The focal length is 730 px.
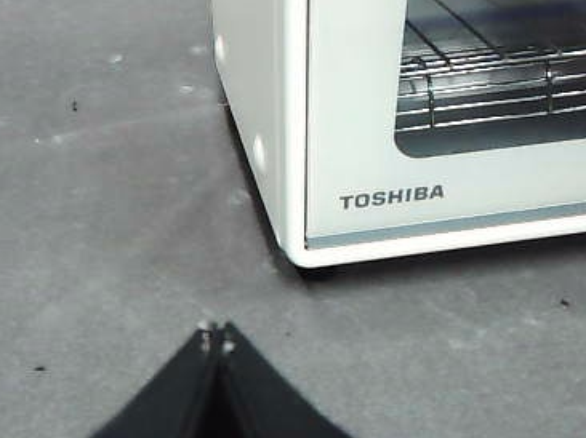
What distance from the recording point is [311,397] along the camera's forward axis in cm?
25.4

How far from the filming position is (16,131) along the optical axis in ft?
1.36

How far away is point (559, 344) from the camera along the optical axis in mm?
278

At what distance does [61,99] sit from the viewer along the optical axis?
0.45m

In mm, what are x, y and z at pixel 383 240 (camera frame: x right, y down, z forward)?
(33, 8, 274)

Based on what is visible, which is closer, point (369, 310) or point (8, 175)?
point (369, 310)

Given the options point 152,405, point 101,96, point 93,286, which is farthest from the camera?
point 101,96

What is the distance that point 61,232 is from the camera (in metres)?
0.33

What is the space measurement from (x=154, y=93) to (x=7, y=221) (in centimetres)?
15.4

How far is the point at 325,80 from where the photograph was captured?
23.7cm

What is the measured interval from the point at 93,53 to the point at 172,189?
20.8cm

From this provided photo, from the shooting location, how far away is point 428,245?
0.28 meters

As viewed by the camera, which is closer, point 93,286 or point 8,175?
point 93,286

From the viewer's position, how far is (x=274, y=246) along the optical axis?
1.061ft

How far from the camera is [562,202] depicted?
11.21 inches

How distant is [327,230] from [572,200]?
0.304 ft

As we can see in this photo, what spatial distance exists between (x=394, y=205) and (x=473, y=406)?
74 mm

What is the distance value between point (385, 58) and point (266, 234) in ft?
0.39

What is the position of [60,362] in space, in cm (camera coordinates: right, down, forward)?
(-8.6, 5.3, 26.3)

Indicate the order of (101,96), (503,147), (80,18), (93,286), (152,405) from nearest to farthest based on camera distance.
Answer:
(152,405) → (503,147) → (93,286) → (101,96) → (80,18)

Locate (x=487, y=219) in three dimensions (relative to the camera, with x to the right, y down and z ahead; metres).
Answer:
(0.072, 0.000, 0.281)

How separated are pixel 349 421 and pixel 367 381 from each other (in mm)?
19

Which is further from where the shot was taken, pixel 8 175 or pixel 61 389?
pixel 8 175
